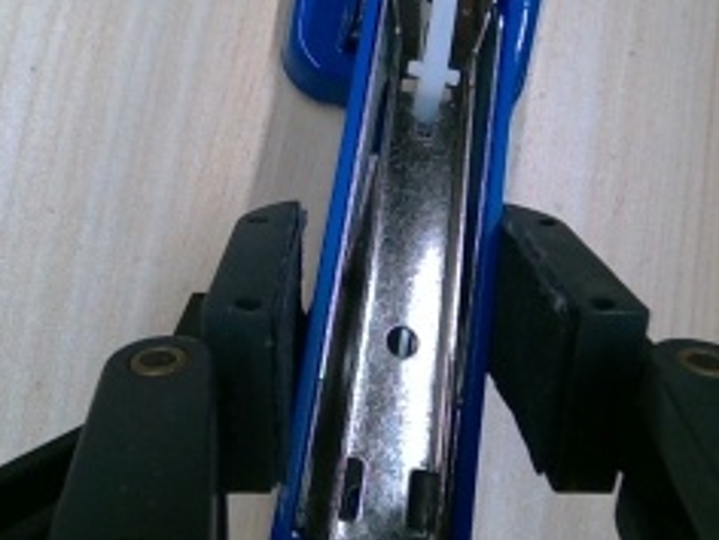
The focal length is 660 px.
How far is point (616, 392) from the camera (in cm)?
7.5
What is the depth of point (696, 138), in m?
0.148
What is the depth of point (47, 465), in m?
0.067
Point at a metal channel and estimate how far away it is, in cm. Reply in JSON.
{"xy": [379, 459], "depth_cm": 8.4}
